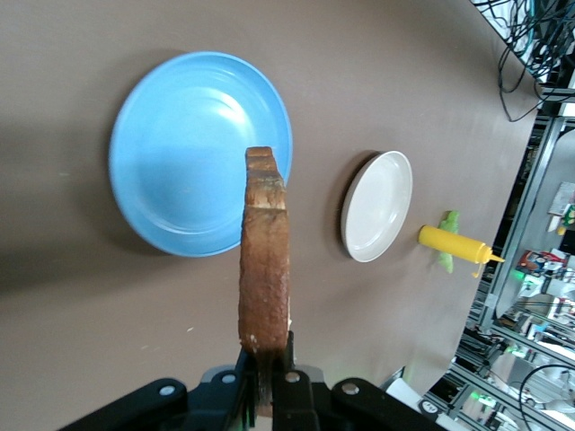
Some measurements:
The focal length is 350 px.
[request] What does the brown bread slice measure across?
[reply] 1.7 centimetres
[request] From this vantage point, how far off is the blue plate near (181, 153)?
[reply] 33.4 centimetres
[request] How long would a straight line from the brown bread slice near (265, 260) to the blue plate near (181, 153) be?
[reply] 24.8 centimetres
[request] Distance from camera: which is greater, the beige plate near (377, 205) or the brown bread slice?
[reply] the beige plate
